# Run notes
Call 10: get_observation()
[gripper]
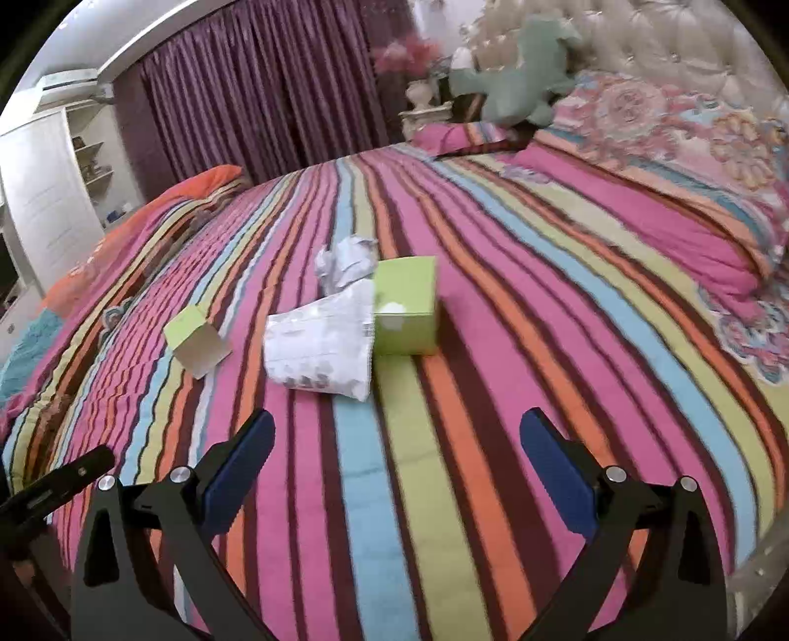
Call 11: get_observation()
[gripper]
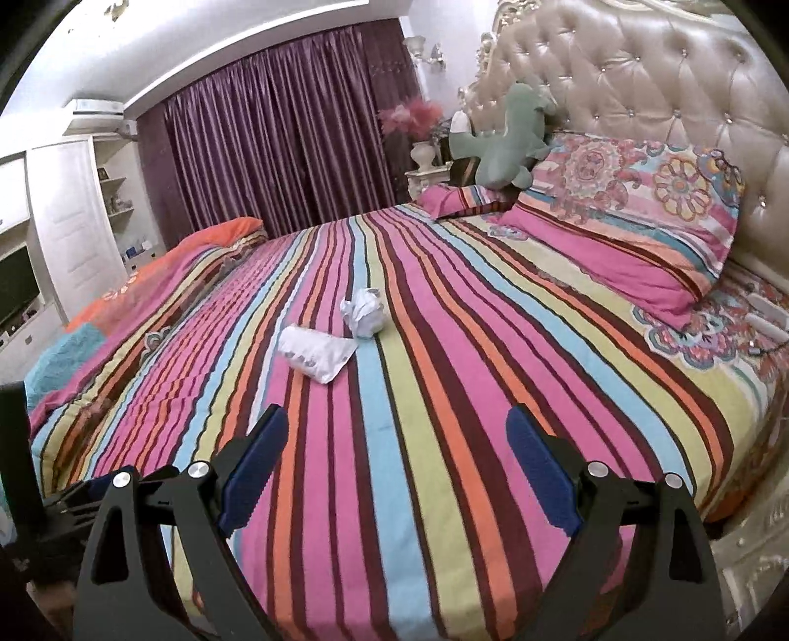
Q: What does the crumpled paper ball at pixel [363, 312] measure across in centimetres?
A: 6.1 centimeters
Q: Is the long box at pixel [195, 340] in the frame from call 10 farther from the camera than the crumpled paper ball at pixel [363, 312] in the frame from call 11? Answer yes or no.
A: No
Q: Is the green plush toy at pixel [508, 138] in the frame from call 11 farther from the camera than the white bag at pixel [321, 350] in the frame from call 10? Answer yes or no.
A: Yes
